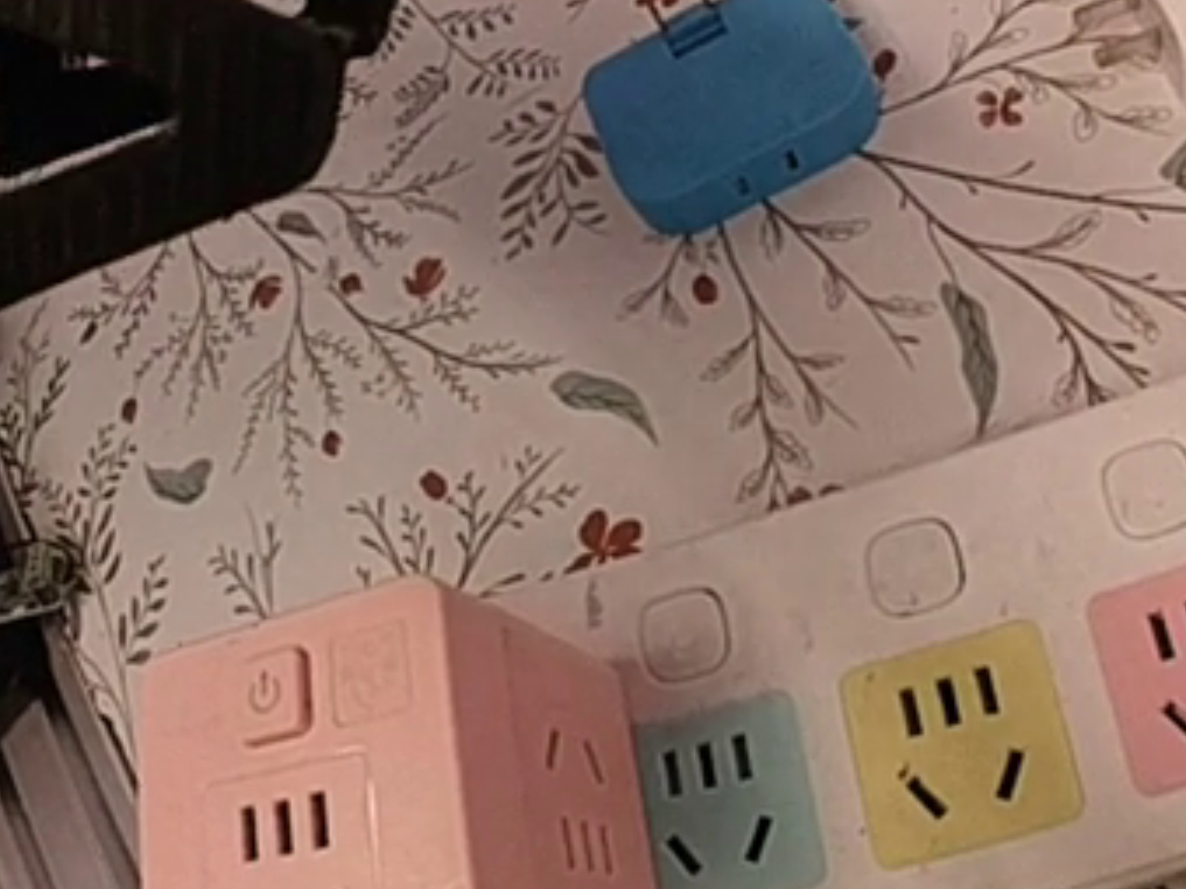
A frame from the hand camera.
Can you estimate how wide the blue cube socket seen at (746, 96) actually is?
(a) 0.039 metres
(b) 0.104 metres
(c) 0.063 metres
=> (c) 0.063 metres
What depth would a depth sensor at the camera report for the pink plug block seen at (390, 771)?
(a) 0.215 metres
(b) 0.315 metres
(c) 0.100 metres
(d) 0.147 metres
=> (d) 0.147 metres
I'd like to know the distance between the blue cube socket seen at (746, 96) and the pink plug block seen at (390, 771).
(a) 0.896 metres
(b) 0.305 metres
(c) 0.522 metres
(d) 0.178 metres
=> (d) 0.178 metres
Tell me the distance from the camera to the blue cube socket seen at (746, 96).
(a) 0.269 metres
(b) 0.408 metres
=> (a) 0.269 metres
